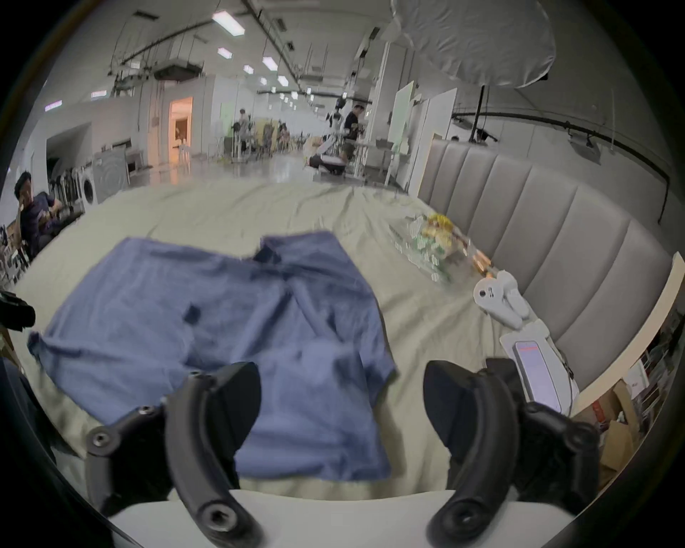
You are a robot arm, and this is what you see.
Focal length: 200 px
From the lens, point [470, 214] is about 623 mm away.
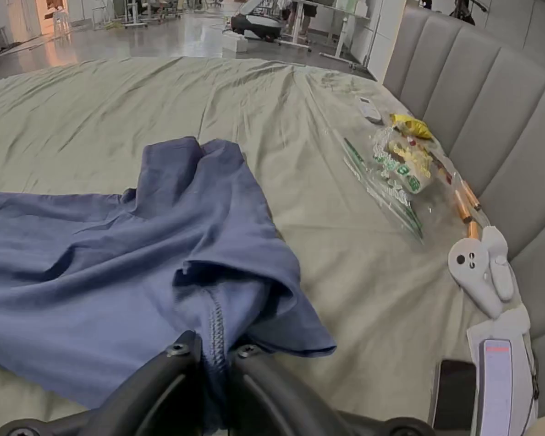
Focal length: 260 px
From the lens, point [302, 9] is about 3005 mm away.
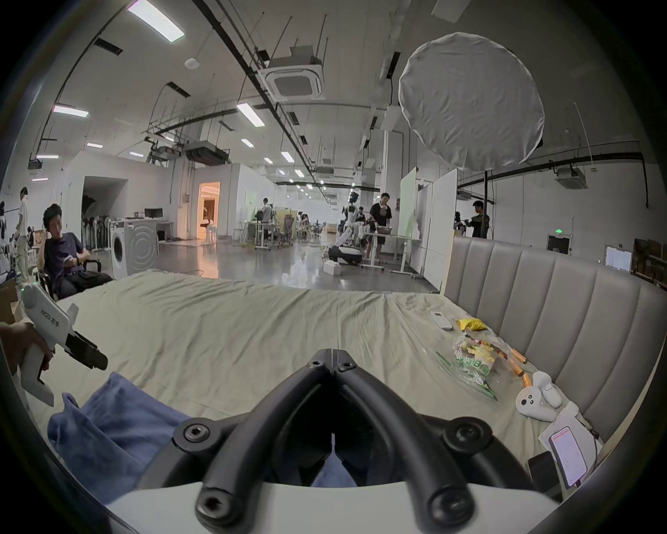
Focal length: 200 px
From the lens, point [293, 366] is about 427 mm away.
